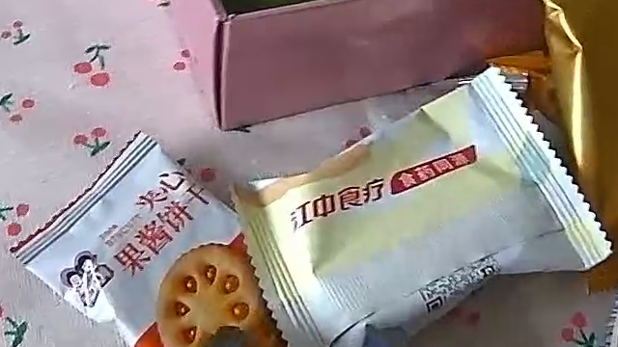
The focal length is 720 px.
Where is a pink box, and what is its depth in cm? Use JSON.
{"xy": [411, 49], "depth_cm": 21.1}
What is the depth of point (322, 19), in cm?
18.6
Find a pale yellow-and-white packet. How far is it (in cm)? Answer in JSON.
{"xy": [411, 232], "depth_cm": 17.3}
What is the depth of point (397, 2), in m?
0.191
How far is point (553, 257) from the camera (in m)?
0.175
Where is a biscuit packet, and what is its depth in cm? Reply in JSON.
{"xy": [147, 261], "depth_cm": 17.5}
